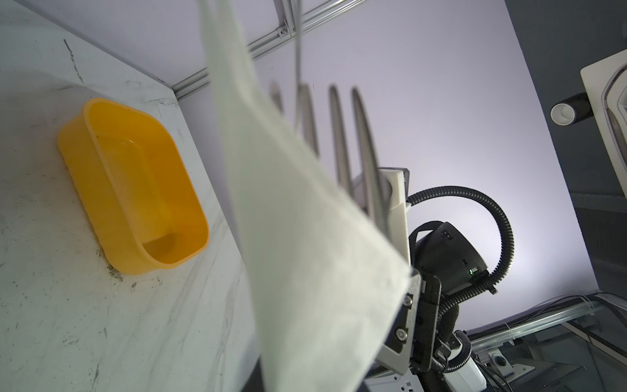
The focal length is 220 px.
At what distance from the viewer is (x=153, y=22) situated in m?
0.464

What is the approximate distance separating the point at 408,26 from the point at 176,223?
0.768 m

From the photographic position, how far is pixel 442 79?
2.087ft

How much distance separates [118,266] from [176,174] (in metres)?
0.182

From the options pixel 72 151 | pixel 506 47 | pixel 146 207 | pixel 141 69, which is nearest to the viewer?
pixel 72 151

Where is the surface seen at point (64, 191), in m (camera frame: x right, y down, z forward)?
(-0.309, -0.002, 0.280)

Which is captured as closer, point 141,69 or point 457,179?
point 141,69

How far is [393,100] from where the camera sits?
0.653 m

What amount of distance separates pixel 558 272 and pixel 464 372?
2.101ft

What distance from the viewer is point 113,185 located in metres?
0.275

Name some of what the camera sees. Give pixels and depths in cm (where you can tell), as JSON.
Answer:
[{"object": "yellow tub", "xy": [77, 170], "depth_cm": 28.4}, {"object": "fork", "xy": [339, 136]}, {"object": "napkin", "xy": [305, 237]}]

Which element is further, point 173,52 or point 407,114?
point 407,114

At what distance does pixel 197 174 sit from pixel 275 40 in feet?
1.394

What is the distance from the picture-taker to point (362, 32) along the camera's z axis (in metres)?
0.642

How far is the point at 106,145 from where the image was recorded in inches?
14.22

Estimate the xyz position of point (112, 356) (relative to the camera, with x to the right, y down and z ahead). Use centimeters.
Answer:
(-23.3, 18.3, 26.3)

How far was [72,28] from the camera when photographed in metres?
0.393

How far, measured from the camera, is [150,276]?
1.147 feet
